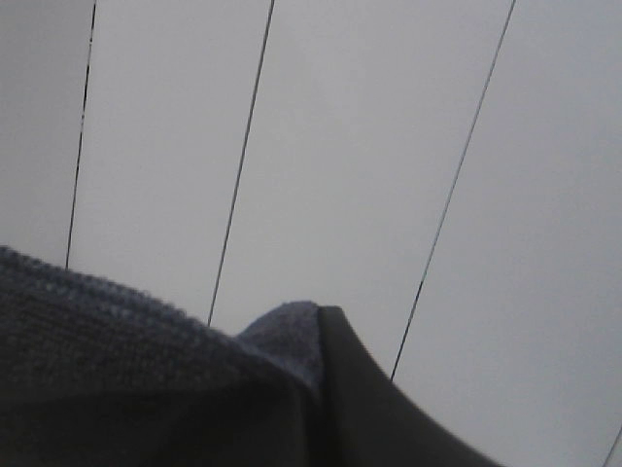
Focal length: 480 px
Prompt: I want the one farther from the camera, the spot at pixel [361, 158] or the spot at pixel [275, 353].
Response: The spot at pixel [361, 158].

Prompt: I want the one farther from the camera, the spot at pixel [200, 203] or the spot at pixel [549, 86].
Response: The spot at pixel [200, 203].

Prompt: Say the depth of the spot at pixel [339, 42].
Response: 547 millimeters.

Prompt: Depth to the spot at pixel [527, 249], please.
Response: 583 millimeters.

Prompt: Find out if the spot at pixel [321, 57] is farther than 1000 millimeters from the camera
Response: Nope.

